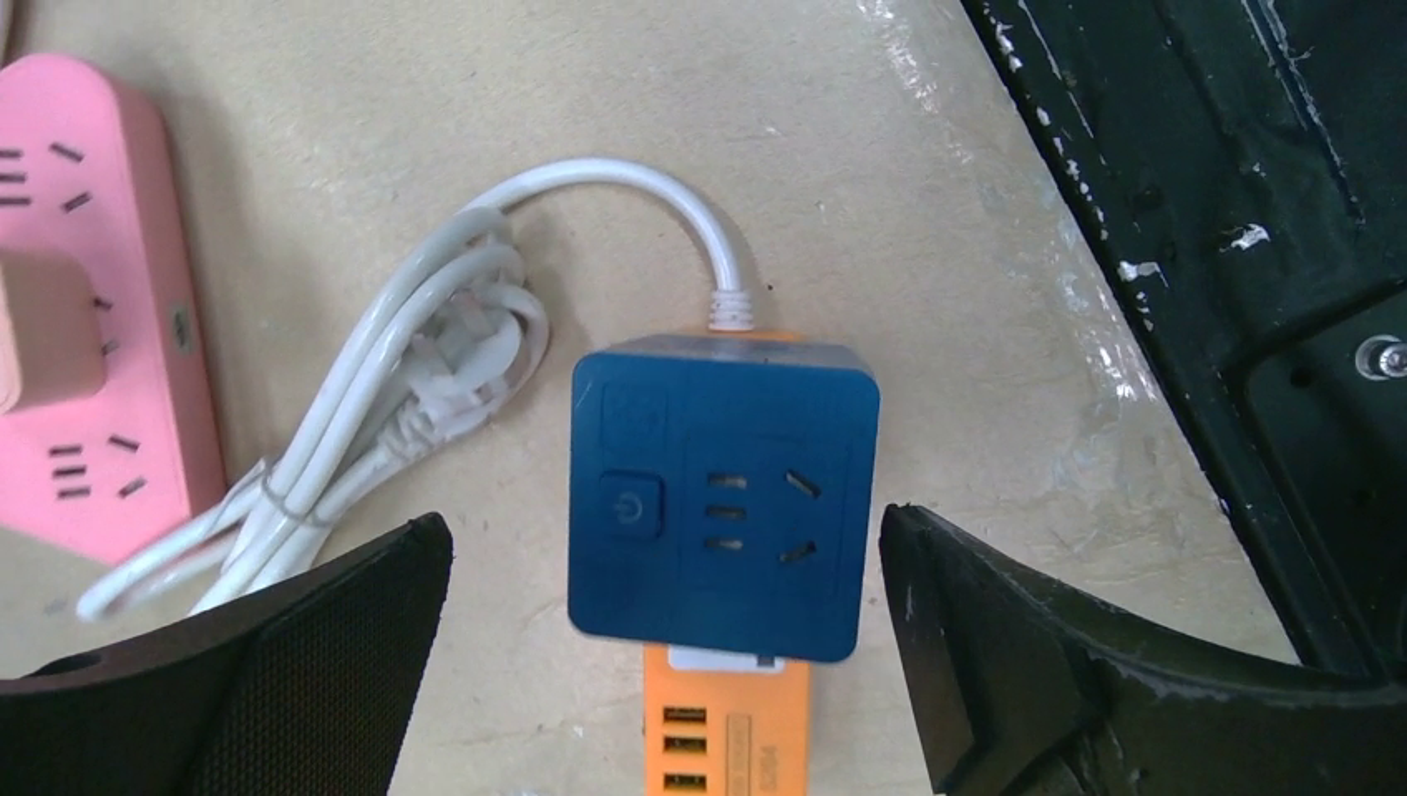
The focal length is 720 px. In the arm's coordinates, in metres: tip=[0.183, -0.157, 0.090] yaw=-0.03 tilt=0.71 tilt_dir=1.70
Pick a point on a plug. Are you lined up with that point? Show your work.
Plug: pixel (725, 423)
Going straight down, the gripper lands at: (676, 521)
Offset right in the image ≈ 0.011 m
Offset up in the image ≈ 0.023 m
Image right, in the arm's axes = (cos(yaw), sin(yaw)) = (cos(-0.03), sin(-0.03)) = (1.000, -0.030)
Image up, in the arm's axes = (-sin(yaw), cos(yaw)) = (0.030, 1.000)
Move = offset right × image right + offset up × image up = 0.011 × (1.000, -0.030) + 0.023 × (0.030, 1.000) = (0.012, 0.023) m
Goal = tip + move = (0.183, -0.157) + (0.012, 0.023) = (0.195, -0.134) m
Distance to move = √(0.012² + 0.023²) = 0.026 m
Lined up (within 0.02 m)? 0.026 ≥ 0.02, so no
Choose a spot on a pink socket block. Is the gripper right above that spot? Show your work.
Pink socket block: pixel (110, 451)
Going straight down, the gripper lands at: (676, 521)
Offset right in the image ≈ -0.178 m
Offset up in the image ≈ 0.001 m
Image right, in the arm's axes = (cos(yaw), sin(yaw)) = (cos(-0.03), sin(-0.03)) = (1.000, -0.030)
Image up, in the arm's axes = (-sin(yaw), cos(yaw)) = (0.030, 1.000)
Move = offset right × image right + offset up × image up = -0.178 × (1.000, -0.030) + 0.001 × (0.030, 1.000) = (-0.178, 0.006) m
Goal = tip + move = (0.183, -0.157) + (-0.178, 0.006) = (0.005, -0.151) m
Distance to move = √((-0.178)² + 0.006²) = 0.178 m
Lined up (within 0.02 m)? 0.178 ≥ 0.02, so no
